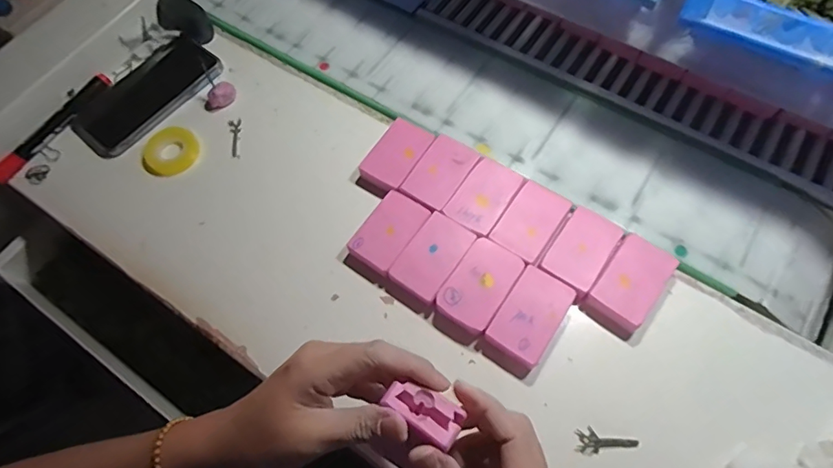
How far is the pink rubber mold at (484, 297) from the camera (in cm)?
40.3
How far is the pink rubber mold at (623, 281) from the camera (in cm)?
39.6
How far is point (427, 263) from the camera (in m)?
0.41
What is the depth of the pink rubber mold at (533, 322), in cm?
39.1
